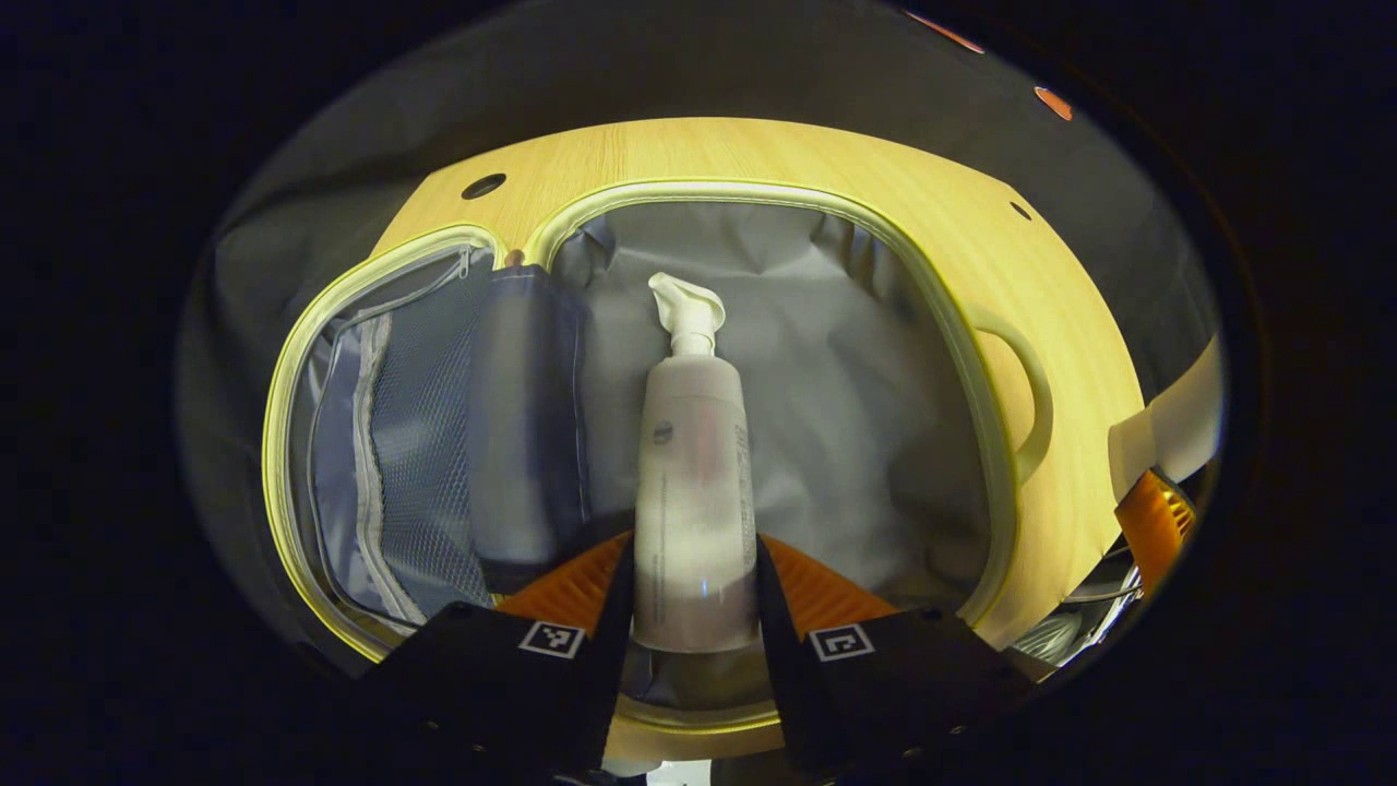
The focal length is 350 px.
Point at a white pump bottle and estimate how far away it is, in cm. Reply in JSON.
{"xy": [695, 527], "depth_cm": 11.5}
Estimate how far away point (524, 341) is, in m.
0.15
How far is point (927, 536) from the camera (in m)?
0.18
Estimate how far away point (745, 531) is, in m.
0.12
